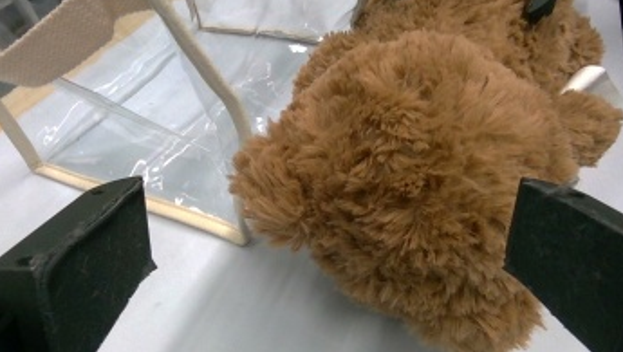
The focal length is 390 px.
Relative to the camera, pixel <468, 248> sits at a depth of 13.6 centimetres.
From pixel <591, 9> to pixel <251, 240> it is 42.6 centimetres.
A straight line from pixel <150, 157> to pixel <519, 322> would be 27.3 centimetres long.
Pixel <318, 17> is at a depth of 44.2 centimetres.
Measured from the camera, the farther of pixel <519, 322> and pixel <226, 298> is pixel <226, 298>.
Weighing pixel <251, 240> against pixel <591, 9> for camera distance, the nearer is pixel <251, 240>.
